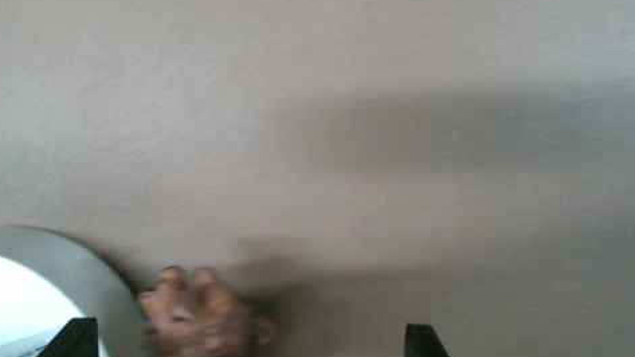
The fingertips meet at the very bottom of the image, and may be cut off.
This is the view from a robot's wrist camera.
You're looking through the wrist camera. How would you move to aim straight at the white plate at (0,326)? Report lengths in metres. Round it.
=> 0.09 metres left and 0.00 metres up
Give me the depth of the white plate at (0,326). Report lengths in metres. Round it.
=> 0.18 metres
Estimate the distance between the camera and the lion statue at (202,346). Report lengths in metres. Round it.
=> 0.14 metres
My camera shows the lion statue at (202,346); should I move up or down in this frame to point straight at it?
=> up
